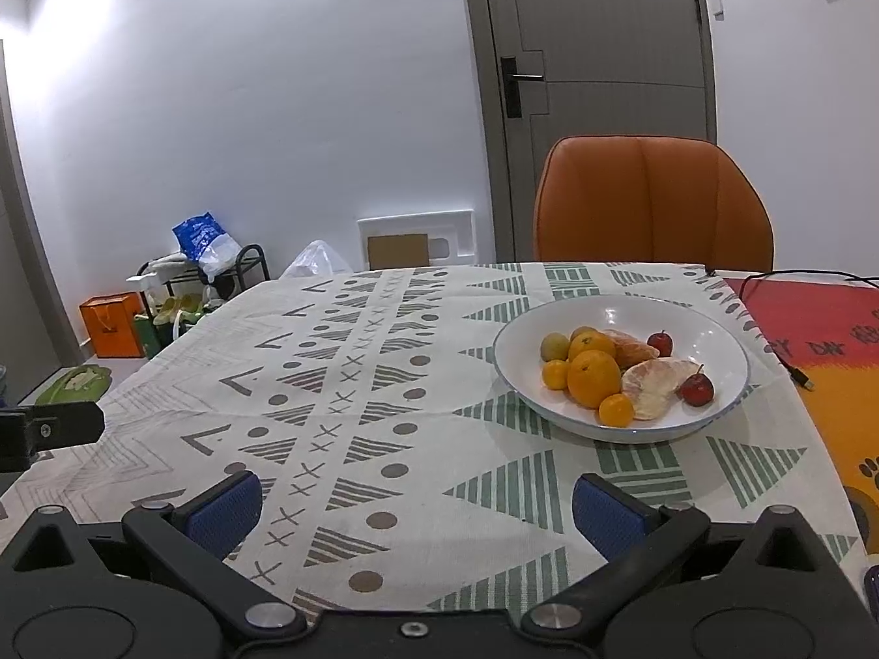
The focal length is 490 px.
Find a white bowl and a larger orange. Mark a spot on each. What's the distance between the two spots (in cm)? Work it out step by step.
White bowl: pixel (699, 338), depth ≈ 37.0 cm
Larger orange: pixel (594, 377), depth ≈ 33.0 cm
Offset in the image plane ≈ 12.2 cm
Depth offset = 37.0 − 33.0 = 4.0 cm
Distance = √(offset in the image plane² + depth offset²) = √(12.2² + 4.0²) = 12.8 cm
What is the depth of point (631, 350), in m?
0.363
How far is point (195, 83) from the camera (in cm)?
171.6
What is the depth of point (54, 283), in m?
2.221
